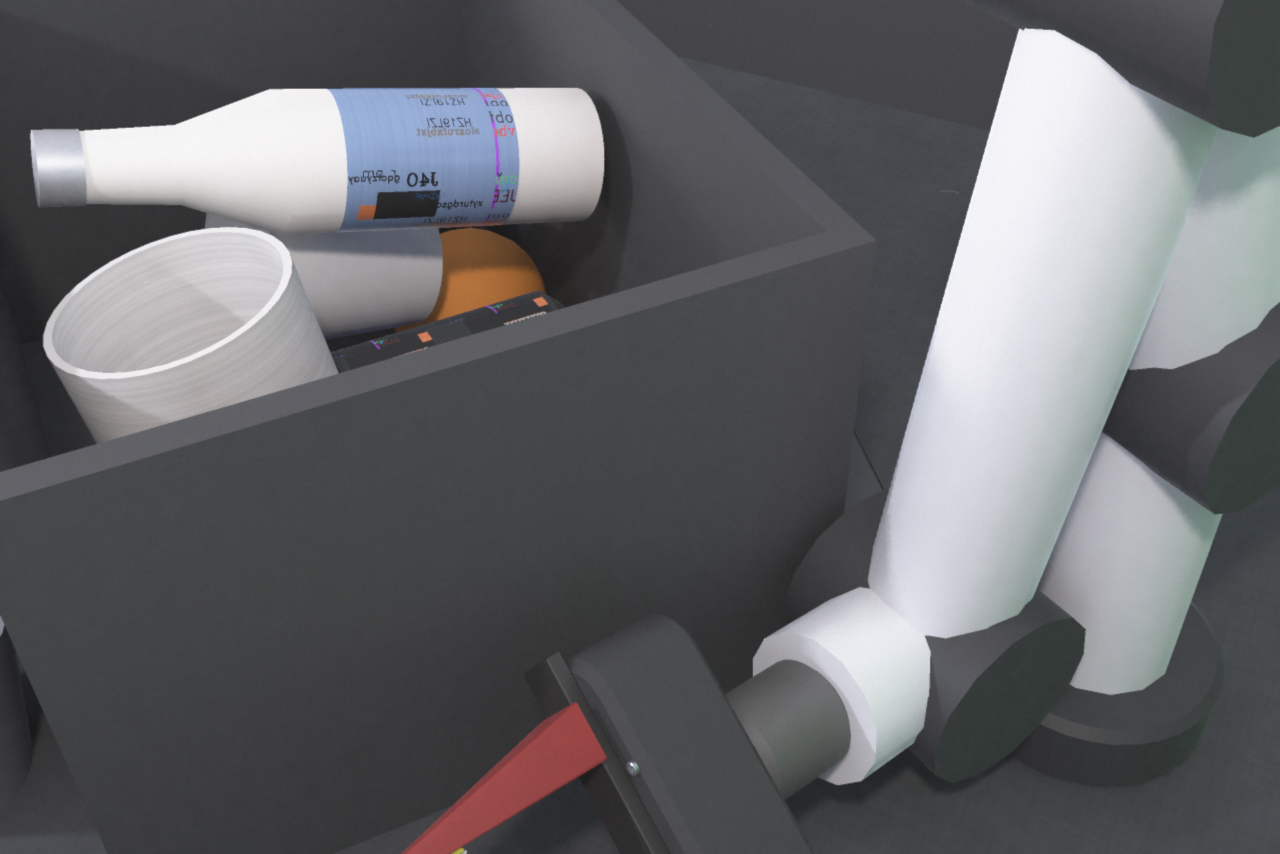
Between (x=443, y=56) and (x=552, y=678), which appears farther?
(x=443, y=56)

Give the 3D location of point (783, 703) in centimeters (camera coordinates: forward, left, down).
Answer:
(50.3, -5.0, 9.6)

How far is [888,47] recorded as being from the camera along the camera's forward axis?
2958 mm

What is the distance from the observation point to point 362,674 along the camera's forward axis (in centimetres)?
51.5

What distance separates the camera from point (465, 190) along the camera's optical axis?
2.029ft

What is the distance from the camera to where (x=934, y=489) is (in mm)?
487

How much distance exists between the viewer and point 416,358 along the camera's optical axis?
45.1cm

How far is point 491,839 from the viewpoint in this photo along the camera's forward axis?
0.57 meters

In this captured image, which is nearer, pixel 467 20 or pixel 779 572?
pixel 779 572

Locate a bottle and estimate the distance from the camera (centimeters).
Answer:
[346,160], 59.1 centimeters

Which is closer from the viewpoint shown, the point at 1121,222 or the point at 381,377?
the point at 1121,222

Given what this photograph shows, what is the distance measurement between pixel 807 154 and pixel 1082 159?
0.59 metres

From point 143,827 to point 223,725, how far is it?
5.2cm

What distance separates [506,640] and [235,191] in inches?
8.36

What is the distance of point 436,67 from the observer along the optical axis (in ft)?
2.70

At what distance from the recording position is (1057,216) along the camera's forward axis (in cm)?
40.0

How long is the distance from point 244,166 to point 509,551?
0.650ft

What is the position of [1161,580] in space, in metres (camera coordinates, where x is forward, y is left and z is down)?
(0.539, -0.193, 0.057)
